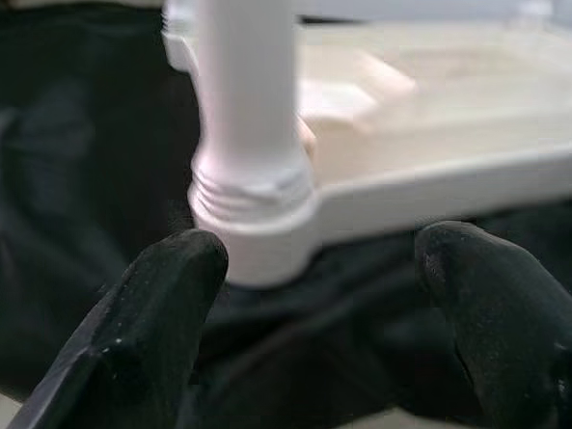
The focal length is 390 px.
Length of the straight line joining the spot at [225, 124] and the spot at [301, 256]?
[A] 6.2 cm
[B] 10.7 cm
A
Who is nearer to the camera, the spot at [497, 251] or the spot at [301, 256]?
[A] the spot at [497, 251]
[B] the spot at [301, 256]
A
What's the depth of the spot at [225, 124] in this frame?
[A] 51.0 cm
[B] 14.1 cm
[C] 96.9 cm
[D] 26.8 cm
B
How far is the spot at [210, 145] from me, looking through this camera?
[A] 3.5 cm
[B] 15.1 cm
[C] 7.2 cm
B
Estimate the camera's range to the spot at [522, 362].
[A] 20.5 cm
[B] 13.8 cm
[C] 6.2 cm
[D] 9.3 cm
C
